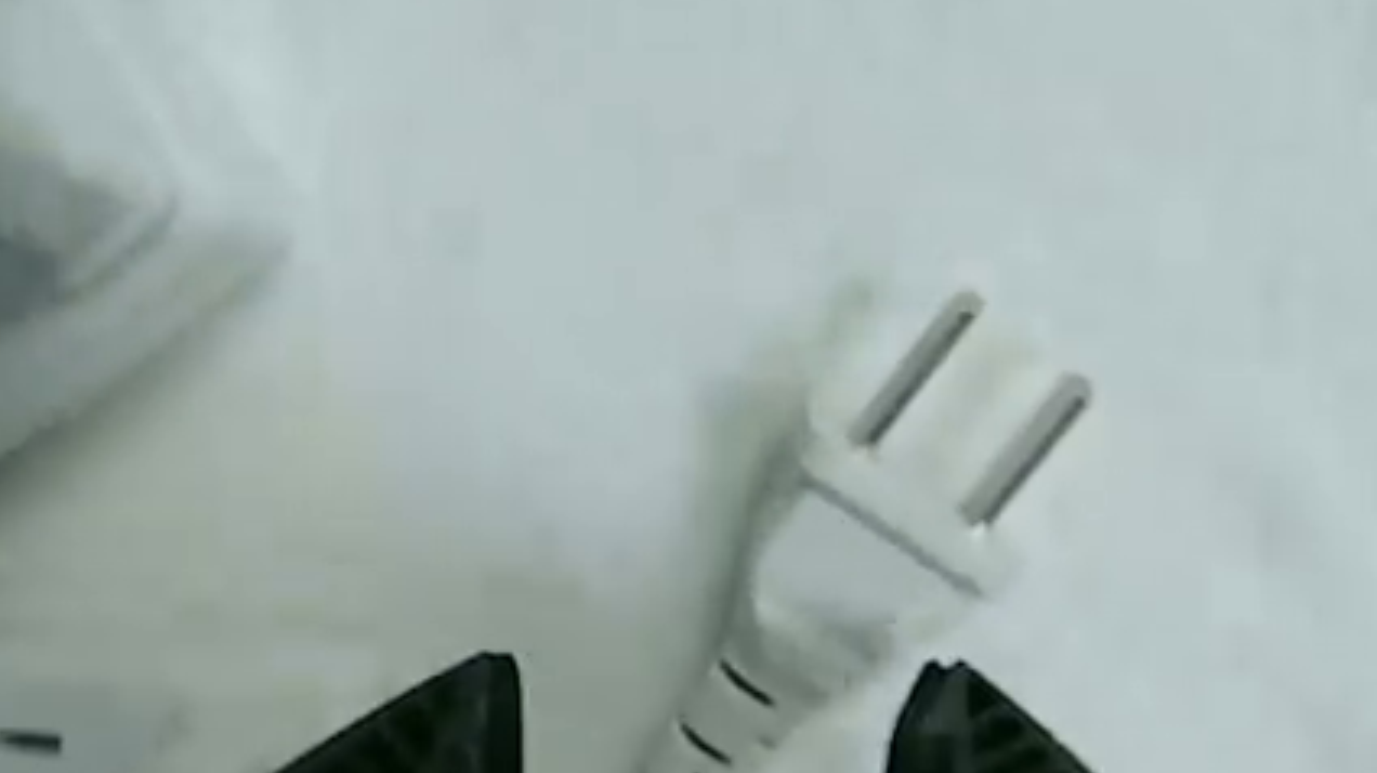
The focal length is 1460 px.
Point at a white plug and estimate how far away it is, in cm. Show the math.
Pixel: (933, 420)
Endpoints: (755, 521), (958, 616)
Size in pixels = √((958 - 755)² + (616 - 521)²) = 224 px
True size ≈ 2.0 cm
Depth = focal length × true size / size in pixels = 1460 × 2.0 / 224 = 13.0 cm
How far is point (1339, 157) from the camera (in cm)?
12.3
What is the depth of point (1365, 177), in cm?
12.3
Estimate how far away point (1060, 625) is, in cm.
13.0
